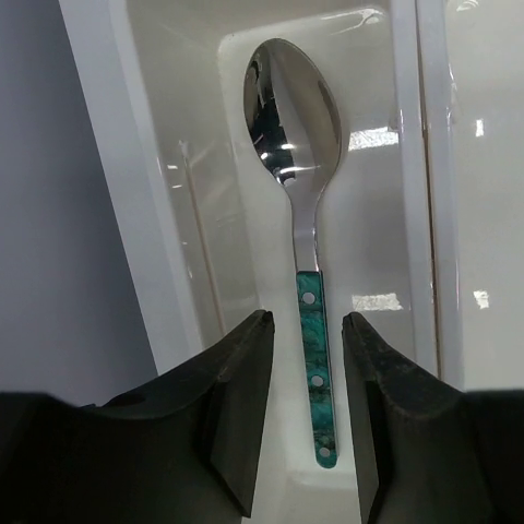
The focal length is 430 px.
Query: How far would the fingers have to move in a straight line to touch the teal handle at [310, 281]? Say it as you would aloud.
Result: Five centimetres.
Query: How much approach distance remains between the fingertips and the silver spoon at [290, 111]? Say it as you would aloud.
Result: Seven centimetres.
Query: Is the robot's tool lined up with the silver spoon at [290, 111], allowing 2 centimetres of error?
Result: Nope.
